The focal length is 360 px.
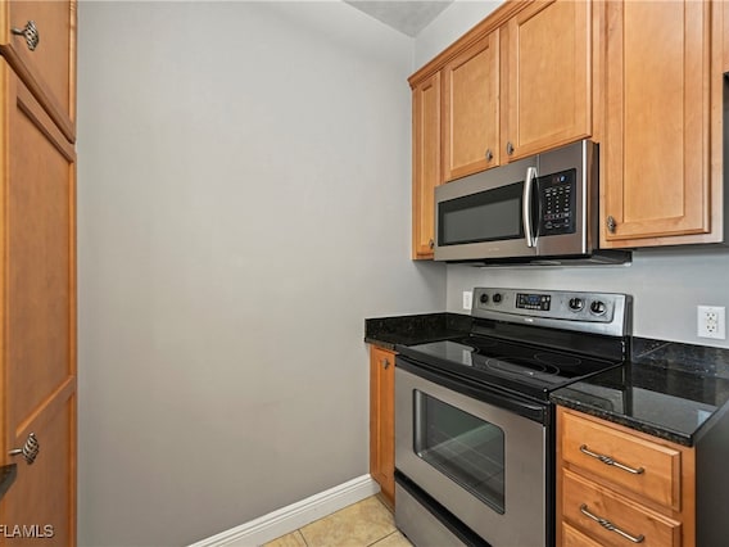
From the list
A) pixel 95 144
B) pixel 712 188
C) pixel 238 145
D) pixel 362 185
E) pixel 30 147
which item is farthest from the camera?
pixel 362 185

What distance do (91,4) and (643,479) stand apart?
240 centimetres

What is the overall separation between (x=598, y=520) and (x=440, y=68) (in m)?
2.07

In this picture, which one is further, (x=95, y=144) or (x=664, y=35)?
(x=95, y=144)

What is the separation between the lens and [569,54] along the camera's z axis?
1341mm

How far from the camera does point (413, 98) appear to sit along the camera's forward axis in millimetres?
2184

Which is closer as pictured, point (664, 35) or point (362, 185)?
point (664, 35)

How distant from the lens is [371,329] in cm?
206

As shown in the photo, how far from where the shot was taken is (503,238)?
1574mm

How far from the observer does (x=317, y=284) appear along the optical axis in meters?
1.90

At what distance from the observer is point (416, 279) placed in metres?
2.25

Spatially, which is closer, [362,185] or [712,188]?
[712,188]

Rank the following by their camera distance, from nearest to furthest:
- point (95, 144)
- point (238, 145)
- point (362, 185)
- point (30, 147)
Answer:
point (30, 147) < point (95, 144) < point (238, 145) < point (362, 185)

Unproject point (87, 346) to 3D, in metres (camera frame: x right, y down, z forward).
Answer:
(-1.05, 0.28, 1.39)

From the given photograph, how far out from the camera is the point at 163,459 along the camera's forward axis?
1.54m

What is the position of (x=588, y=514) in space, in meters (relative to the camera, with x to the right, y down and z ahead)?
(0.65, 0.70, 1.01)

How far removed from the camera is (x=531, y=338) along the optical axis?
5.85 ft

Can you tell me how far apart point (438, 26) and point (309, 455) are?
257 cm

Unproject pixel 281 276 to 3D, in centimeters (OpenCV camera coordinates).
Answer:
(-41, 2, 179)

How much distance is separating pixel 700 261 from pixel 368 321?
148 cm

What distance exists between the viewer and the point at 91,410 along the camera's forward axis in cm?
140

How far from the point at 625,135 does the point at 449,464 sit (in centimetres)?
144

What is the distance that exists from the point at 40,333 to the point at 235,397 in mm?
910
